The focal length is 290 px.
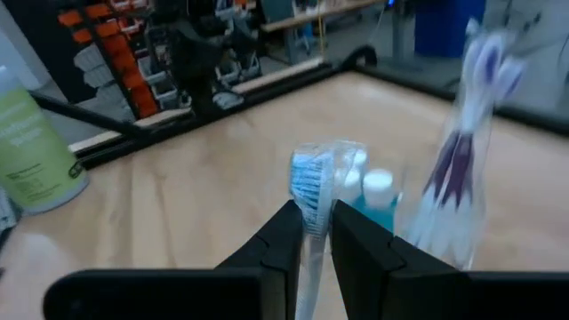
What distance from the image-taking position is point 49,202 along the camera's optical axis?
45.9cm

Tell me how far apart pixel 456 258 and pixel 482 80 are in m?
0.154

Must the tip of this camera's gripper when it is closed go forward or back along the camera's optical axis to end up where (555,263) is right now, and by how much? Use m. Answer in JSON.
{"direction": "forward", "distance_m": 0.127}

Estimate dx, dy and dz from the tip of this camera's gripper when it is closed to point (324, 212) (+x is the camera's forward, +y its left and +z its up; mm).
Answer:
(-15, -2, 1)

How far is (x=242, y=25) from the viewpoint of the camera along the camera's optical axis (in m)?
0.422

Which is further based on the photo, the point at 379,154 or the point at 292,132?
the point at 292,132

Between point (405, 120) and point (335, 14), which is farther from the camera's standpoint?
point (335, 14)

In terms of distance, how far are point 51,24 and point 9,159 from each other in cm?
416.7

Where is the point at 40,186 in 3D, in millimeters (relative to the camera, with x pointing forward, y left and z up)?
(446, 387, -40)

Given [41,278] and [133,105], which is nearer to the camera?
[41,278]

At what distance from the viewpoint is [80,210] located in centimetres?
44.8

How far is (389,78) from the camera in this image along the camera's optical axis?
0.607 m

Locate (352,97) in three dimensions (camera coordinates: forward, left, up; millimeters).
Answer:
(594, -138, 132)

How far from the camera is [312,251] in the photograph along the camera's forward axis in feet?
0.324

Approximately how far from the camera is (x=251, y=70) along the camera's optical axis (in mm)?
2201

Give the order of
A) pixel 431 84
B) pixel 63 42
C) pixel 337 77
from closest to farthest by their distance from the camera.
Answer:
pixel 431 84 < pixel 337 77 < pixel 63 42

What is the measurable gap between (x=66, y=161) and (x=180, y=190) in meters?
0.215

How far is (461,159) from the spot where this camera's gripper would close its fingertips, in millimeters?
170

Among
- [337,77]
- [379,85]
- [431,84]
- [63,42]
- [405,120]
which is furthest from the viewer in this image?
[63,42]

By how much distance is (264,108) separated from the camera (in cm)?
63.8

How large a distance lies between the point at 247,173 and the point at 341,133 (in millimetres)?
171

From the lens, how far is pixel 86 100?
12.112 feet

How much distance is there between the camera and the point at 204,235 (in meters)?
0.349

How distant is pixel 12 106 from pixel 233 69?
1.860 metres

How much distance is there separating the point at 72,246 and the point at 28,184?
0.148 meters

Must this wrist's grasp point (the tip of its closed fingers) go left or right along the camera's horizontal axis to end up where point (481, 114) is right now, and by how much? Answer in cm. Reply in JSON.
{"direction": "right", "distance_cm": 13.8}

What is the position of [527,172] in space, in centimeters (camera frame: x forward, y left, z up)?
(32.5, -27.8, -1.3)
